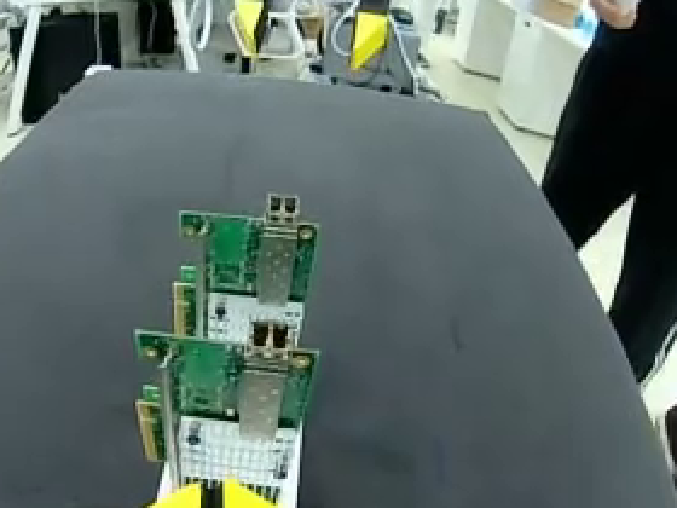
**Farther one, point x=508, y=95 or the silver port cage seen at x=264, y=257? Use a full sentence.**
Comparing how far point x=508, y=95 and the silver port cage seen at x=264, y=257 are from the camera, the farther is point x=508, y=95.

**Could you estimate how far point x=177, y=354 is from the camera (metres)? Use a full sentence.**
From the lens, point x=177, y=354 is about 0.169m away.

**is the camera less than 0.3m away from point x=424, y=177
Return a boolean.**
false

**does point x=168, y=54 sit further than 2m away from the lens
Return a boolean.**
true

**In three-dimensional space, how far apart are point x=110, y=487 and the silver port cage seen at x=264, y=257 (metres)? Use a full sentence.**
The 3D distance between point x=110, y=487 and the silver port cage seen at x=264, y=257 comes to 0.165m.

